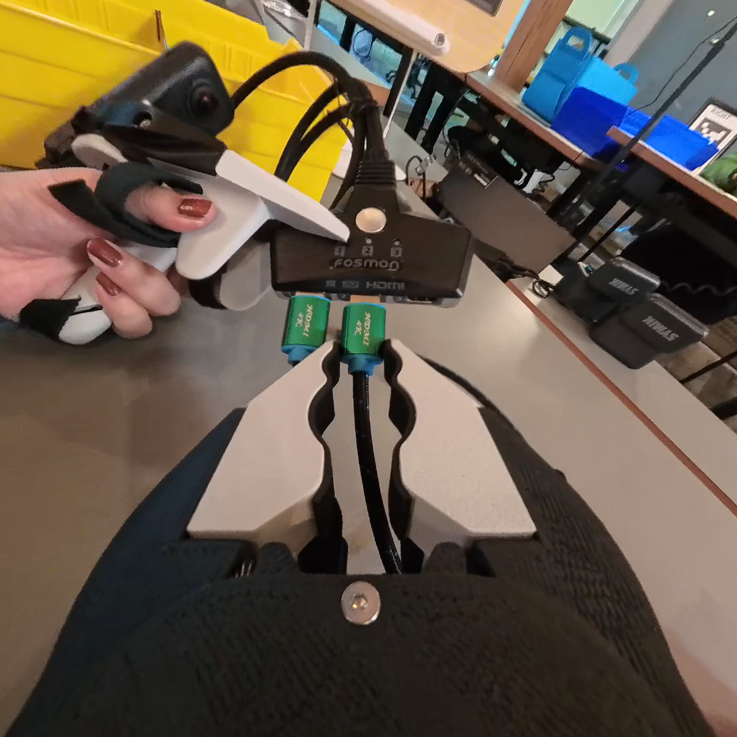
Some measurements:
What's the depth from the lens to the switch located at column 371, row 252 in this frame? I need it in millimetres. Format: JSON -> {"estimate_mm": 153}
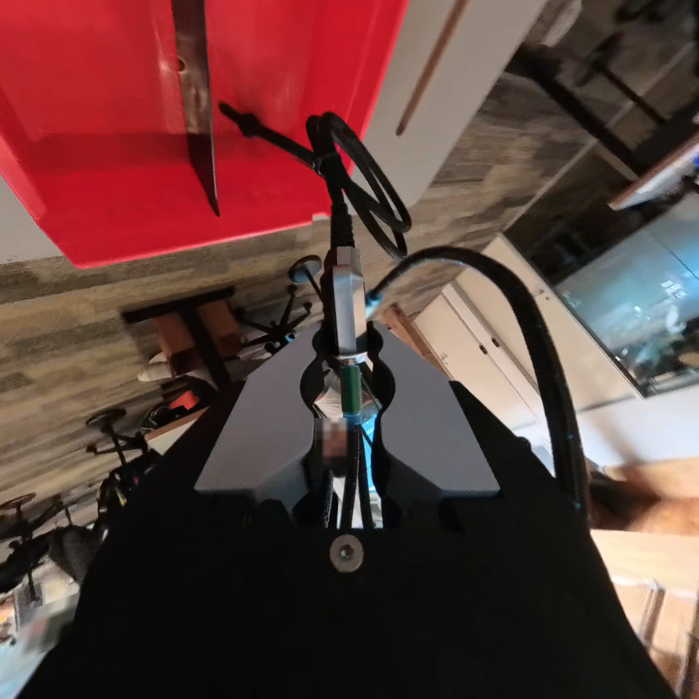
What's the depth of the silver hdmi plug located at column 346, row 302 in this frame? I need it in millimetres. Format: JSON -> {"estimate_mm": 119}
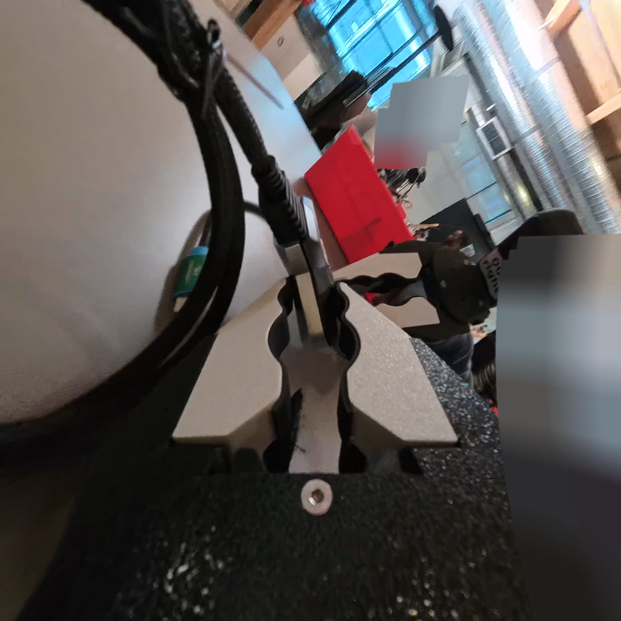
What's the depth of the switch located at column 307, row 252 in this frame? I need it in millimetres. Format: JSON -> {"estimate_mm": 120}
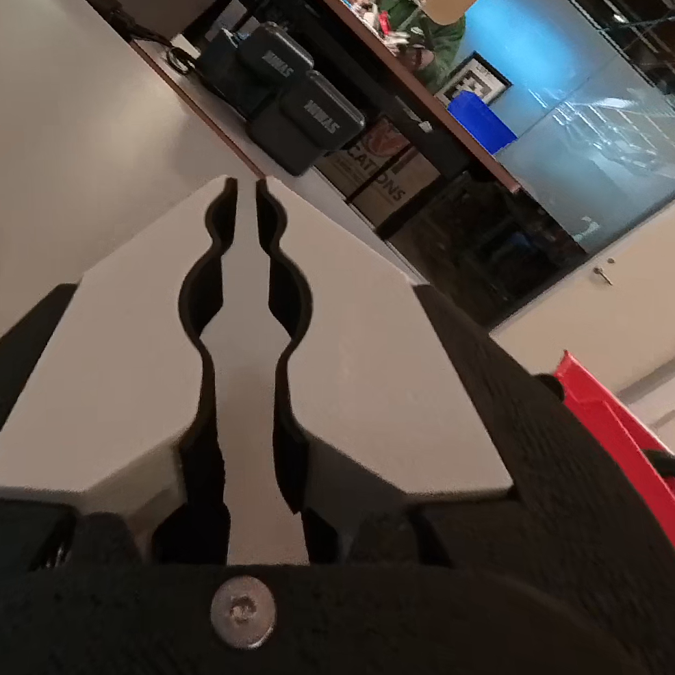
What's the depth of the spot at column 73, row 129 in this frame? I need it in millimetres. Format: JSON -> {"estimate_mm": 257}
